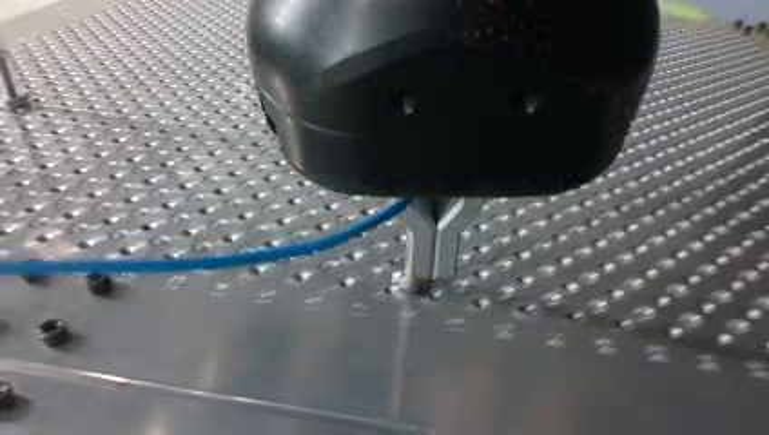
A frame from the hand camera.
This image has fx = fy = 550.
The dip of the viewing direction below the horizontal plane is 33 degrees.
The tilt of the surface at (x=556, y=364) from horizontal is 0 degrees.
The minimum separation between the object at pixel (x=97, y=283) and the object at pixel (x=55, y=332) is 2.1 cm.
